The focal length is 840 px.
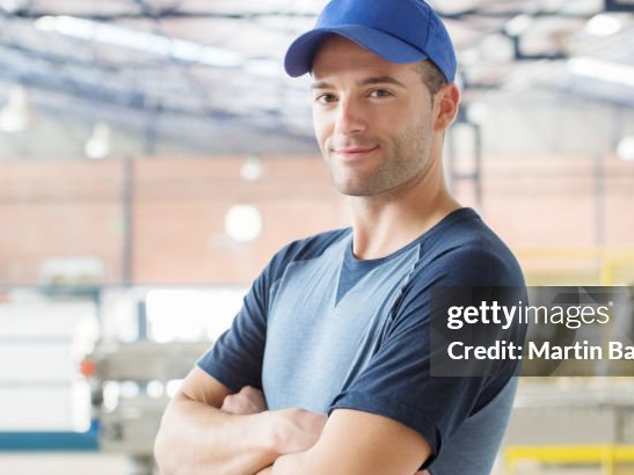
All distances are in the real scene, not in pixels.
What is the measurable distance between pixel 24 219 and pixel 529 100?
11318 mm

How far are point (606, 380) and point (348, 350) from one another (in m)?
4.27

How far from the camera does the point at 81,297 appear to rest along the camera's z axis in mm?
10433

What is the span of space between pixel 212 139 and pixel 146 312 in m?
12.6

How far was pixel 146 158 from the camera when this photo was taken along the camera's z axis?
61.7 feet

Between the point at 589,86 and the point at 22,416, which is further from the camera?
the point at 589,86

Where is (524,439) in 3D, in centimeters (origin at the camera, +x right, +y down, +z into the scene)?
(106, 103, 434)

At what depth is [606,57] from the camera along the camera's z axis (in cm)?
1300

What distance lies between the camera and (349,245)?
4.48 ft

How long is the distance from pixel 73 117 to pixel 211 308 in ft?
28.5

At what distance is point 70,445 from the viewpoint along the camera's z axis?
20.7 feet

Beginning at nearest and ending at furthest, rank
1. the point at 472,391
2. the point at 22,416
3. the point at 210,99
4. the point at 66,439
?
the point at 472,391 → the point at 66,439 → the point at 22,416 → the point at 210,99

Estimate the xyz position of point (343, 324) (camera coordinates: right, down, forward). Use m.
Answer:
(0.04, 0.13, 1.26)

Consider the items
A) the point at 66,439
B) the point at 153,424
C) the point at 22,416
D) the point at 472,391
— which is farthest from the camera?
the point at 22,416

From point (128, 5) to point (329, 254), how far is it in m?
8.75

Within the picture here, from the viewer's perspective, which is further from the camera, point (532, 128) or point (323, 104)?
point (532, 128)

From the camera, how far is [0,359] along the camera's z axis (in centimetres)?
845

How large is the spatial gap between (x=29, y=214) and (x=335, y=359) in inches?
725

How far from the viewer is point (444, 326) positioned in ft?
3.62

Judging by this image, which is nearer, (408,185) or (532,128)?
(408,185)

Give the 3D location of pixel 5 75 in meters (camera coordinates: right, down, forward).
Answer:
(-6.00, -3.11, 16.07)

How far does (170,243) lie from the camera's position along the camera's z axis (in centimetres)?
1876

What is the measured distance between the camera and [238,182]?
18.7 metres
